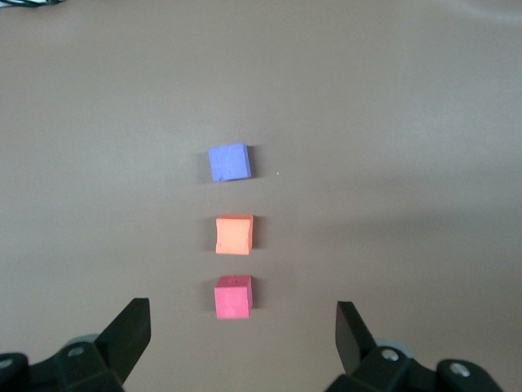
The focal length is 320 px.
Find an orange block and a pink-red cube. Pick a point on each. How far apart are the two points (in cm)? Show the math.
Orange block: at (234, 235), depth ≈ 56.4 cm
Pink-red cube: at (232, 296), depth ≈ 56.8 cm
Gap in the image plane ≈ 11.1 cm
Depth gap = 56.8 - 56.4 = 0.4 cm
Total distance = sqrt(gap in the image plane^2 + depth gap^2) = sqrt(11.1^2 + 0.4^2) = 11.1 cm
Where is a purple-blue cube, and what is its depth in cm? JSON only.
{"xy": [229, 162], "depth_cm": 54.1}
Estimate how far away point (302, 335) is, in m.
0.63
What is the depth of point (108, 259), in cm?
63.8
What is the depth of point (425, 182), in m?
0.58
